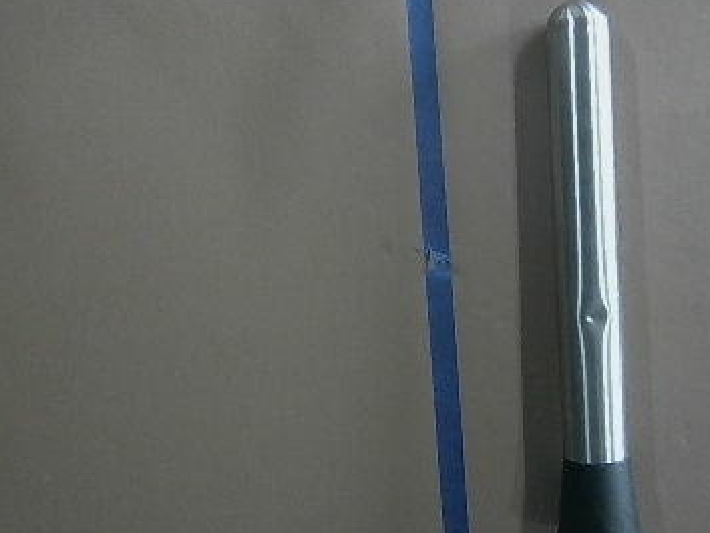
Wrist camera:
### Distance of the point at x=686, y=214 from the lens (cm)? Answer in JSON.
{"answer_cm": 35.8}

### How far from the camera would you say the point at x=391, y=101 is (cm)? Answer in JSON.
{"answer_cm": 36.1}

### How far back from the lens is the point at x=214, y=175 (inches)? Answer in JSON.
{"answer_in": 14.5}

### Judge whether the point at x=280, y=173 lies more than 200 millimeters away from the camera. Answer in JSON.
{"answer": true}

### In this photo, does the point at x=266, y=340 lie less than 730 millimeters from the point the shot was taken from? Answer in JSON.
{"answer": true}

